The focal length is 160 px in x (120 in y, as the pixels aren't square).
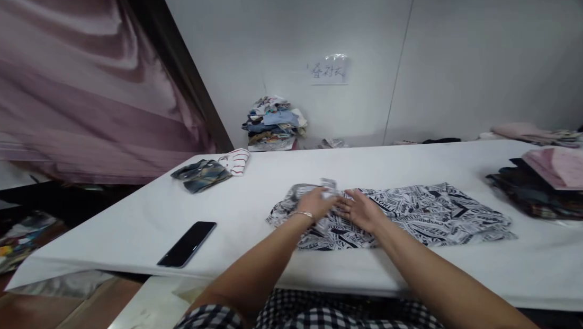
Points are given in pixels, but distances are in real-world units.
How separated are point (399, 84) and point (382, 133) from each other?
49.7 cm

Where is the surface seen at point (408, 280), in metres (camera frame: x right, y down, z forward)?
(0.206, 0.270, 0.262)

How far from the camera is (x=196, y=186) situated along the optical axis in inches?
29.15

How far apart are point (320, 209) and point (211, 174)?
2.064 feet

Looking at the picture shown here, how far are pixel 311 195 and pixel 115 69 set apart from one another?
1.68m

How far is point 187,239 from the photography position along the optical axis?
19.14 inches

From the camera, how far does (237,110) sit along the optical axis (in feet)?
5.22

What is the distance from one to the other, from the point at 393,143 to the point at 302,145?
2.918 ft

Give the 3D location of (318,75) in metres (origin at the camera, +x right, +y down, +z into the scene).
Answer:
(0.212, -0.892, 1.292)

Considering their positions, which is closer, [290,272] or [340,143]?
[290,272]

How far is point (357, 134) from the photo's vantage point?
1.54 m

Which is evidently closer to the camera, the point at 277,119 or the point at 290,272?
the point at 290,272

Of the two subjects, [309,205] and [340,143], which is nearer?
[309,205]

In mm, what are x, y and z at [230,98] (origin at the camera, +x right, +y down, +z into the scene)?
(-537, -766, 1540)

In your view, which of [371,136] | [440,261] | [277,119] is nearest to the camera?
[440,261]

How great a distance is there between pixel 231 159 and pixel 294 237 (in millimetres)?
754

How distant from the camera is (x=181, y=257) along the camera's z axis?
0.43m

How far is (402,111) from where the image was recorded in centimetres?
139.2

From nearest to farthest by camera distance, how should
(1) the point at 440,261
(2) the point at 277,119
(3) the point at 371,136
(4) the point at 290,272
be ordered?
(1) the point at 440,261
(4) the point at 290,272
(2) the point at 277,119
(3) the point at 371,136

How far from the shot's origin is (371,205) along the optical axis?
36.3 centimetres

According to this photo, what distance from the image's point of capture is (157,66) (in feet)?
4.91

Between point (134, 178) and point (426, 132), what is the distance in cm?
251.0

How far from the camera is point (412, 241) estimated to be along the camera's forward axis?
0.29 meters
